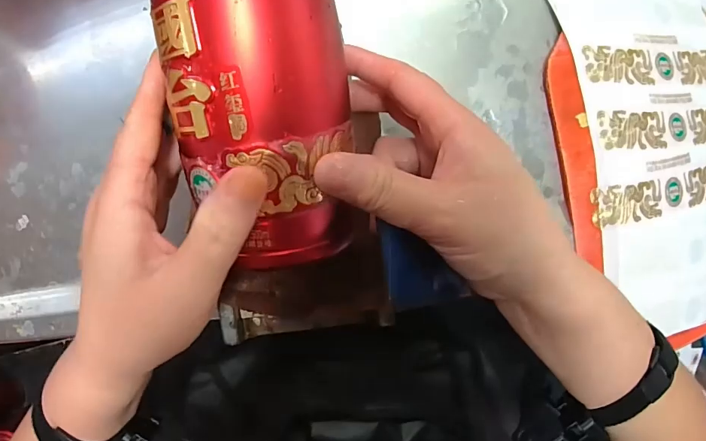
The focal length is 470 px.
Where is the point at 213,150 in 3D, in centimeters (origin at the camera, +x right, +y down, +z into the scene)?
(-5.6, -2.9, 18.1)

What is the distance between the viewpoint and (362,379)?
1.034 feet

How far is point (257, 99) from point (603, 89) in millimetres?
253

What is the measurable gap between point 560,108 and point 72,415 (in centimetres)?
35.4

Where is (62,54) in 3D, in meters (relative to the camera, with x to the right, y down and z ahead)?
(-0.218, -0.133, 0.289)

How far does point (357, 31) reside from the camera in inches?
11.90

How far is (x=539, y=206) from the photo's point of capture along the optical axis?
0.193 meters

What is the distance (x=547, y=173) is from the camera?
1.005 ft

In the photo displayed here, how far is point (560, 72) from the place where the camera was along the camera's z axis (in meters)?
0.295

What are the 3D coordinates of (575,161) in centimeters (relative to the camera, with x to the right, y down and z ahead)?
(15.8, -4.1, 29.7)

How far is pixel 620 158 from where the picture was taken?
0.299m

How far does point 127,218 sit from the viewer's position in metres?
0.171

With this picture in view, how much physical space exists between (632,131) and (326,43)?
24.6 centimetres

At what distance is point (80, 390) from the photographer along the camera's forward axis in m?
0.183

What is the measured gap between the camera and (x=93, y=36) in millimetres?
289

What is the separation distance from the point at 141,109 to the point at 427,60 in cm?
19.3
